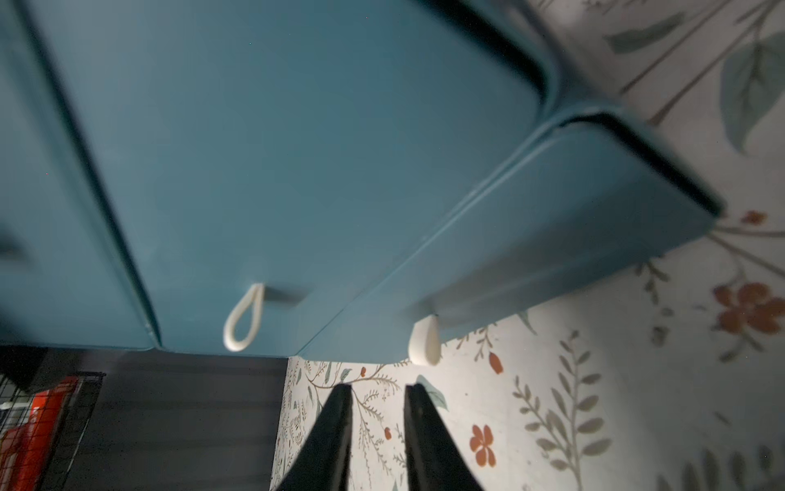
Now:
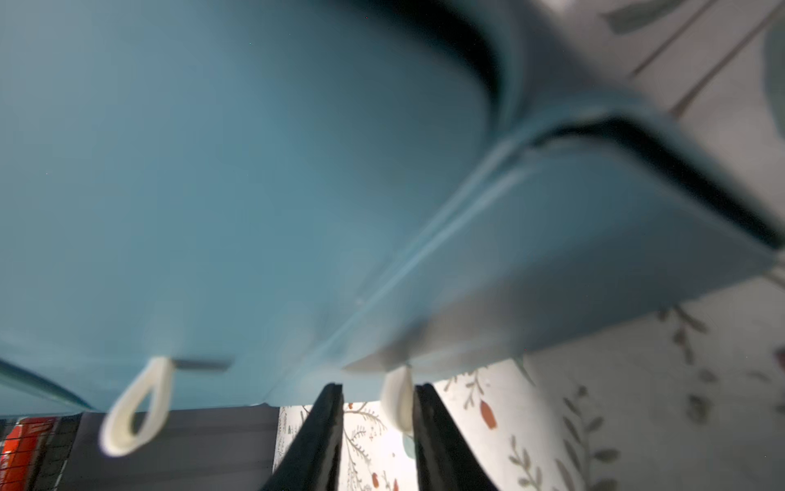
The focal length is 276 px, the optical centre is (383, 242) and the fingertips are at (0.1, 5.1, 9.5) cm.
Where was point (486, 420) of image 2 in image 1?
[494, 367]
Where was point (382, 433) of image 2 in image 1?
[396, 393]
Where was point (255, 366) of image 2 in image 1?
[324, 300]
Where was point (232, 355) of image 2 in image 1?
[310, 285]
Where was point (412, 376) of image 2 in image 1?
[438, 324]
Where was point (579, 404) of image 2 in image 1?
[572, 344]
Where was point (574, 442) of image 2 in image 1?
[566, 373]
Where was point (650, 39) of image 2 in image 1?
[641, 60]
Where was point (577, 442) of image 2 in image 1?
[569, 373]
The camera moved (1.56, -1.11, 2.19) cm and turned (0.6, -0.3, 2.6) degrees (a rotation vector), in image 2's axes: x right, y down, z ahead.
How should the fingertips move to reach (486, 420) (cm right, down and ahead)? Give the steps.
Same point in image 1: (494, 367)
Lens distortion: small
Without the rotation = (494, 367) rotated by (-0.6, 0.3, -2.6) degrees = (502, 366)
Shift in y = 366 - 420 = -54 px
Pixels from centre = 366 - 242 = 124 px
Depth = (focal length * move down - pixels from centre * move ahead) / shift = (276 * (-1.11) - 124 * 2.19) / (-54) = (-306.36 - 271.56) / (-54) = -577.92 / (-54) = 10.7 cm
Right of the camera: about 4.0 cm
Down from the camera: about 6.4 cm
From the fingertips = (right, down, depth) - fingertips = (4.0, 6.4, 10.7) - (0.1, 5.1, 9.5) = (3.9, 1.3, 1.2) cm
Between the fingers? maybe
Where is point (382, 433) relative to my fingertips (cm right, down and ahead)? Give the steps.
Same point in image 1: (396, 393)
Lens distortion: small
Without the rotation = (396, 393) rotated by (-0.6, 0.3, -2.6) degrees = (404, 396)
Shift in y = 396 - 433 = -37 px
Pixels from centre = 396 - 242 = 154 px
Depth = (focal length * move down - pixels from centre * move ahead) / shift = (276 * (-1.11) - 154 * 2.19) / (-37) = (-306.36 - 337.26) / (-37) = -643.62 / (-37) = 17.4 cm
Right of the camera: about 0.0 cm
Down from the camera: about 11.3 cm
From the fingertips = (right, down, depth) - fingertips = (0.0, 11.3, 17.4) - (0.1, 5.1, 9.5) = (-0.1, 6.2, 7.9) cm
Between the fingers? no
